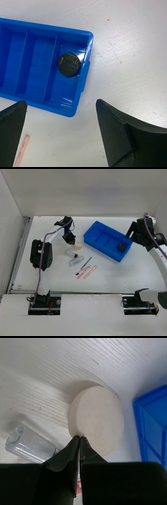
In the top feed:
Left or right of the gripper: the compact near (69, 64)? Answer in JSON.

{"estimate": "right"}

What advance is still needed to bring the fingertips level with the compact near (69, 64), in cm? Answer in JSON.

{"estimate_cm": 19.6}

